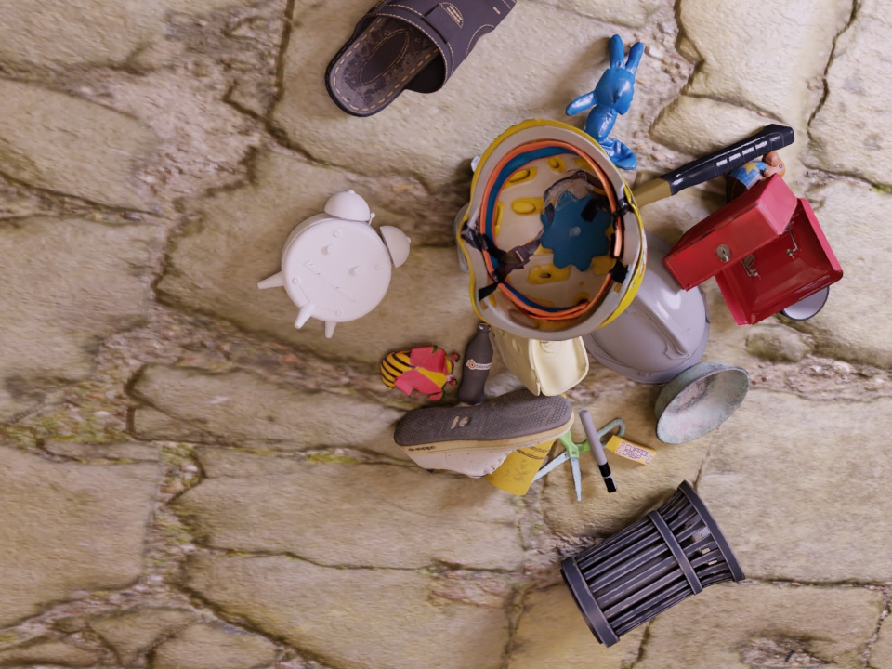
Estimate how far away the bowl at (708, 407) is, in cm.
122.0
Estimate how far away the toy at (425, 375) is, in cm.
110.1
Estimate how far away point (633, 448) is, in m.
1.24
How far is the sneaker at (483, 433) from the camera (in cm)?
110.4
